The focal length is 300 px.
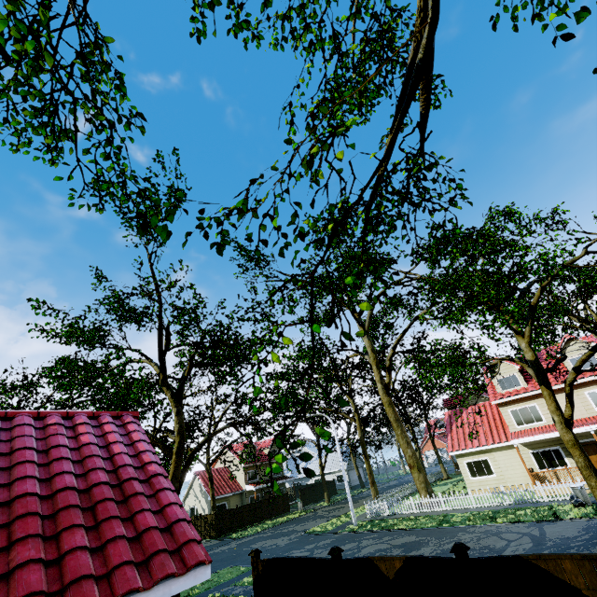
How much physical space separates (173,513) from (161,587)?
1.24m

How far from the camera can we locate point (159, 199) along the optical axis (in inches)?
93.1

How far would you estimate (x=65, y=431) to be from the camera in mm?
6844

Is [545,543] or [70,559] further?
[545,543]

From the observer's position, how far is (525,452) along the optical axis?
2247cm

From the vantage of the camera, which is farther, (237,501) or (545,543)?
(237,501)

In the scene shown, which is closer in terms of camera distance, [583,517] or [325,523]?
[583,517]

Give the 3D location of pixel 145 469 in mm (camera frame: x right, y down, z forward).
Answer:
(-3383, 3797, 6621)

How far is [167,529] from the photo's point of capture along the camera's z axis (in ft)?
18.0

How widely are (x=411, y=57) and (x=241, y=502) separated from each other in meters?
49.1

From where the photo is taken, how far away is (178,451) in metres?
10.8

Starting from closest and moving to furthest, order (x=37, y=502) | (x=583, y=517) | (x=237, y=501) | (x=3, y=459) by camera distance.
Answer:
(x=37, y=502) → (x=3, y=459) → (x=583, y=517) → (x=237, y=501)

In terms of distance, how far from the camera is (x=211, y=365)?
12.7 meters

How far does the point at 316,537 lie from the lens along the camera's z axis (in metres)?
22.4

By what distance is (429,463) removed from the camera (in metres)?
70.5

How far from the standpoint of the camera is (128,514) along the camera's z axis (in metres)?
5.44

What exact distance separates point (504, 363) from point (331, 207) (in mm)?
28237

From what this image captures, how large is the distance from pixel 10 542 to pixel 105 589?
153cm

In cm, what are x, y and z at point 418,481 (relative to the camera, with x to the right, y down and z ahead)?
(991, 1516, 2469)

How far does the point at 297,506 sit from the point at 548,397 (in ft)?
135

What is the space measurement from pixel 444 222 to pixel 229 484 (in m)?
46.2

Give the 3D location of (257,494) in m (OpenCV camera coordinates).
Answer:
(-5.72, 27.67, 42.06)

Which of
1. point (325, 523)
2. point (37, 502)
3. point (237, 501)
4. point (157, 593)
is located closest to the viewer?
point (157, 593)
